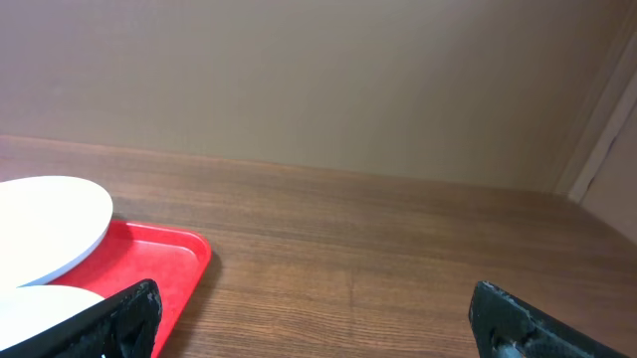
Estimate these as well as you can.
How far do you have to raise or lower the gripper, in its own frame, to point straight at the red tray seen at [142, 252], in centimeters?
down: 15.4

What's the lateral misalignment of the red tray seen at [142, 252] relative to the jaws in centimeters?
left: 19.5

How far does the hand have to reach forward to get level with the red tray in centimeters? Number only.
21.9

